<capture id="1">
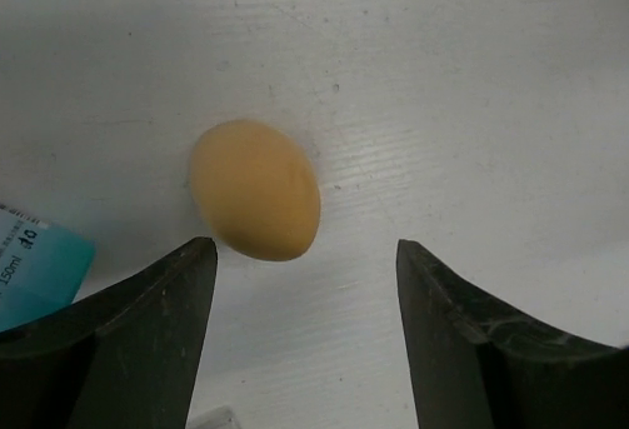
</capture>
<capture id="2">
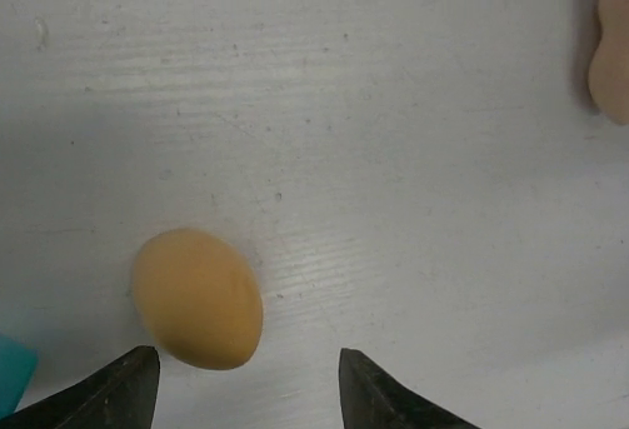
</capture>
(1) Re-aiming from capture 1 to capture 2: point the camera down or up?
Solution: up
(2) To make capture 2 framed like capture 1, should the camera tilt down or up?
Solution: down
